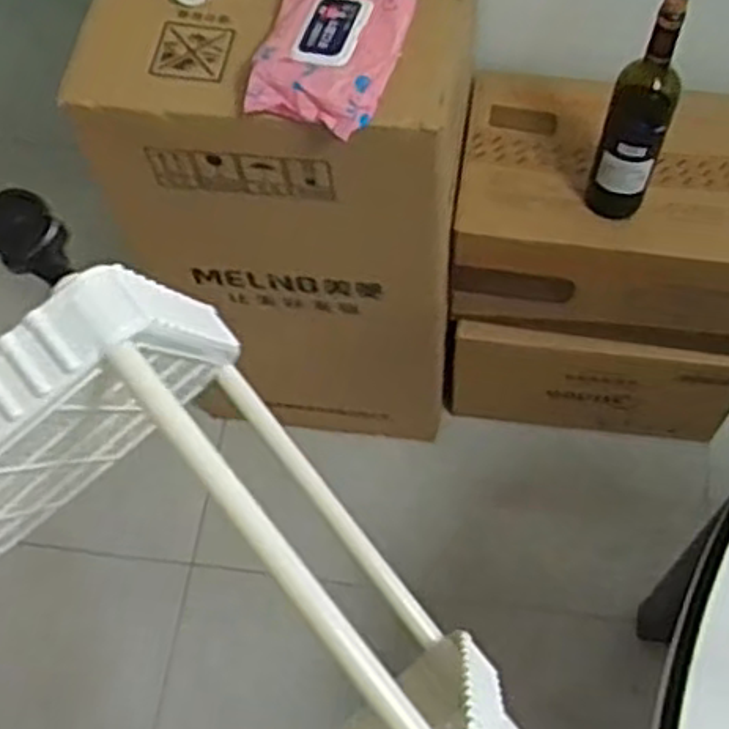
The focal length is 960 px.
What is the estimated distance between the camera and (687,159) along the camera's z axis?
125.0 cm

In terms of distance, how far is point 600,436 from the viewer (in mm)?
1611

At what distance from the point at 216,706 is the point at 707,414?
2.829ft

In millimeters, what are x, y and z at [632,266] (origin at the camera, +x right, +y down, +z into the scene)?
(343, -125, 1218)

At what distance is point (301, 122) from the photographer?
92.9cm

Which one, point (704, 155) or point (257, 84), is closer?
point (257, 84)

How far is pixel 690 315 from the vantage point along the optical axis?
128.1cm

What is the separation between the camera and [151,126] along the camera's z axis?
0.972 meters

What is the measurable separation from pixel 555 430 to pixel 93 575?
2.606 ft

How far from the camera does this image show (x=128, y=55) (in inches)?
38.92

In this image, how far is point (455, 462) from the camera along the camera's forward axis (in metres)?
1.726

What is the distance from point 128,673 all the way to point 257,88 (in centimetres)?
94.2

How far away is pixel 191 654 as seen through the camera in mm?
1458

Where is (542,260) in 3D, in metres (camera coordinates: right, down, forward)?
(0.235, -0.137, 1.260)

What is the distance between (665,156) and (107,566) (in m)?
1.024

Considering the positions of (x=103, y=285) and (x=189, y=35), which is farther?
(x=189, y=35)

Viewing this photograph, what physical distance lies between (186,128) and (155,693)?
88.1cm

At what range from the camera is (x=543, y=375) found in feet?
4.961

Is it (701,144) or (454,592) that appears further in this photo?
(454,592)

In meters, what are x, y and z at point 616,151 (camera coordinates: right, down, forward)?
(0.296, -0.250, 1.116)

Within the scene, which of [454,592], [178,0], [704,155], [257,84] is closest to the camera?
[257,84]

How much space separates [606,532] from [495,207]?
23.55 inches

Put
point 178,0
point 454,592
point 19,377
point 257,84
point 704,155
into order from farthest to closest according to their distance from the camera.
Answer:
point 454,592 > point 704,155 > point 178,0 > point 257,84 > point 19,377
